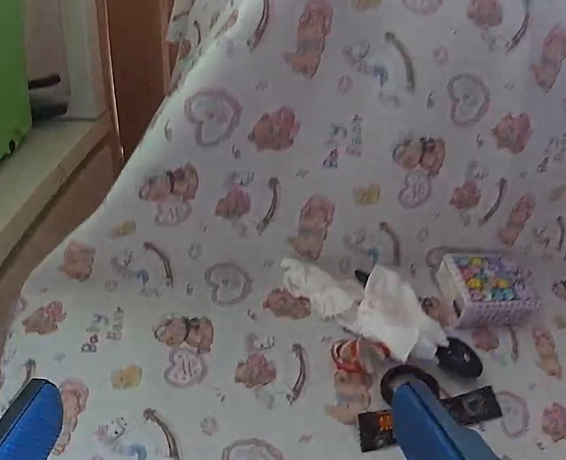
What distance separates pixel [358, 11] from the camera?
8.9 inches

Estimate the distance from the camera to pixel [83, 260].
10.5 inches

Depth of pixel [514, 231] from the viewer?
12.1 inches

Measure how far pixel [560, 383] and pixel [358, 11] are from each other.
11.3 inches

Depth to pixel [395, 202], please.
11.4 inches

I'd like the distance from the camera to pixel [508, 385].
9.6 inches

what is distance of pixel [516, 142] to the camera
10.3 inches

